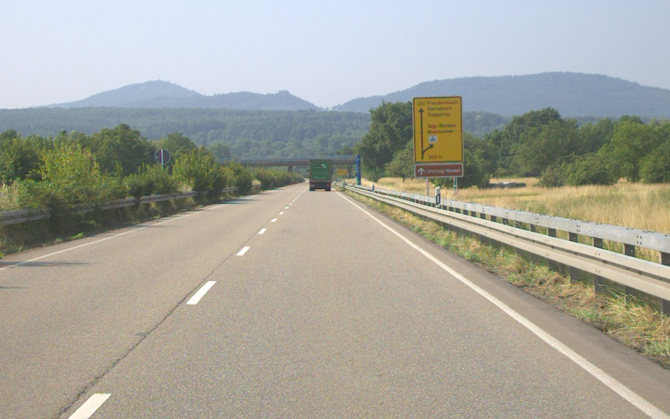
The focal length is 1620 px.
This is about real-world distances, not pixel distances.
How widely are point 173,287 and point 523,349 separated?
8364 millimetres

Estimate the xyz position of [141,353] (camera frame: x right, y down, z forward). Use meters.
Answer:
(-1.67, 1.23, 13.91)

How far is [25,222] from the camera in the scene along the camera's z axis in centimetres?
3802

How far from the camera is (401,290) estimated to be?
68.7ft

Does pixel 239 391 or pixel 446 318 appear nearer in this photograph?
pixel 239 391

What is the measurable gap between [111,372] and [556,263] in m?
13.3

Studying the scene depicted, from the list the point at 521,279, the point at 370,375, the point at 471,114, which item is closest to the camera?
the point at 370,375

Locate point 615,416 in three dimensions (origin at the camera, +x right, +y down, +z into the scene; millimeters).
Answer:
(1777, 1302, 10250)

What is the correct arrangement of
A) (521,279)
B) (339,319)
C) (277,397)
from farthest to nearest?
1. (521,279)
2. (339,319)
3. (277,397)

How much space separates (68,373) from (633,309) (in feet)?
24.8

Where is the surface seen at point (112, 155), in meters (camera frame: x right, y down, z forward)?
(-6.93, -1.68, 50.43)

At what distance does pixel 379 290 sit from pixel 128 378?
9.12m

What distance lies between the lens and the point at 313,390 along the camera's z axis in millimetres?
11478

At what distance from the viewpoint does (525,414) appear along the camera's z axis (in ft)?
34.2

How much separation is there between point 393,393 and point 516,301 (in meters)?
7.91

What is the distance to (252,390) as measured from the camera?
1152 cm

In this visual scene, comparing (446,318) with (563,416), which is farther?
(446,318)

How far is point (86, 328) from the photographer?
1612 cm

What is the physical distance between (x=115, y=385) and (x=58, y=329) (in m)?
4.26

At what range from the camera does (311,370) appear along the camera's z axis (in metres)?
12.7

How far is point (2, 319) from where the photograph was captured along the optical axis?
16975 millimetres

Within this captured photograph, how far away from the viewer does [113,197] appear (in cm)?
5116
